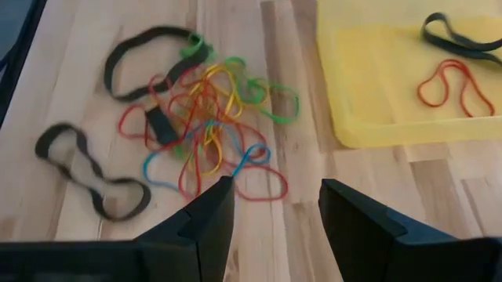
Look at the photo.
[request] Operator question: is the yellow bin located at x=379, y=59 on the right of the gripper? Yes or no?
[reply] Yes
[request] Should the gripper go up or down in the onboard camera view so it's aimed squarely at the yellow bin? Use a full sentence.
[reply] In this camera frame, the fingers aim at the yellow bin once they move up.
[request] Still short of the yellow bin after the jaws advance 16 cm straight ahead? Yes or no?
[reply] Yes
